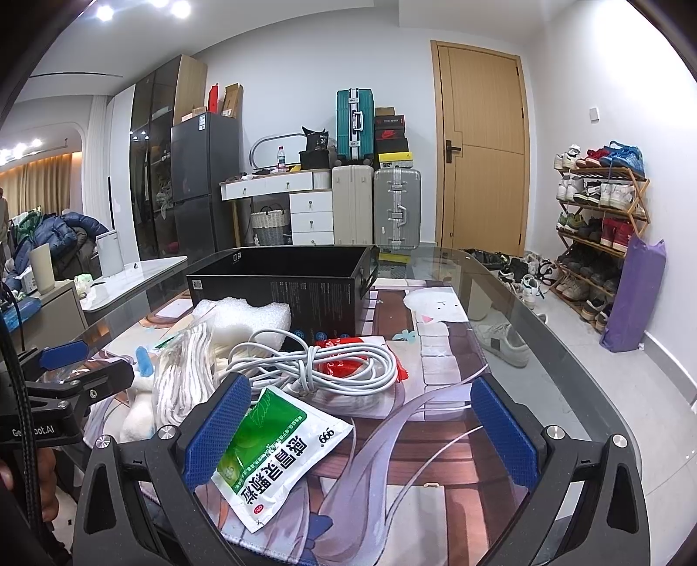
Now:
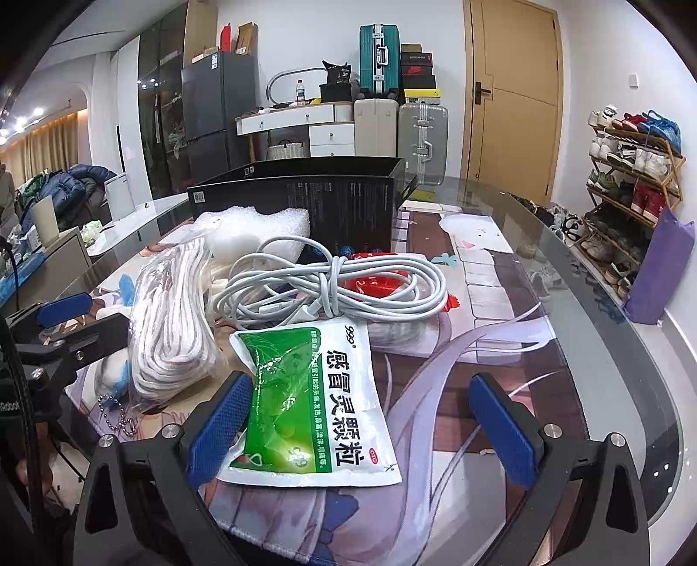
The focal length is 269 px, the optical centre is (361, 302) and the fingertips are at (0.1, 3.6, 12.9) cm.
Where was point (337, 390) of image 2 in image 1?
[312, 445]
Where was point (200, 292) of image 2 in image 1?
[206, 366]
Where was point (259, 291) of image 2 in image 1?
[253, 371]
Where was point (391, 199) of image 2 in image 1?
[353, 295]
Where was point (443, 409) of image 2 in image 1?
[395, 456]
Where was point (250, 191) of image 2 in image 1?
[240, 283]
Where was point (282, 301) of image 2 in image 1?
[271, 377]
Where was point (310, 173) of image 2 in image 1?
[289, 274]
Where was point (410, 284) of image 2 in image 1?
[368, 365]
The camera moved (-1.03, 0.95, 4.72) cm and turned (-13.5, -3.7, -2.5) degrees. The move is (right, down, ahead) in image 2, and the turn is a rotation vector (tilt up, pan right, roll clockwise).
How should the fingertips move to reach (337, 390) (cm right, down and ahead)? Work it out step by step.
In image 1: (312, 445)
Lens distortion: too large to triangulate
Depth ≈ 10.3 cm
Right of the camera ≈ -1.0 cm
Down from the camera ≈ 3.5 cm
From the fingertips = (right, down, depth) - fingertips = (-1.0, 3.5, 10.3) - (0.1, 3.6, 12.9) = (-1.1, -0.1, -2.6) cm
Between the fingers? maybe
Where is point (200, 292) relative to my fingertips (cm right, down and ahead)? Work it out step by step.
In image 1: (206, 366)
Lens distortion: too large to triangulate
Depth ≈ 12.2 cm
Right of the camera ≈ -8.5 cm
Down from the camera ≈ -0.5 cm
From the fingertips = (right, down, depth) - fingertips = (-8.5, -0.5, 12.2) - (0.1, 3.6, 12.9) = (-8.6, -4.1, -0.7) cm
Between the fingers? no
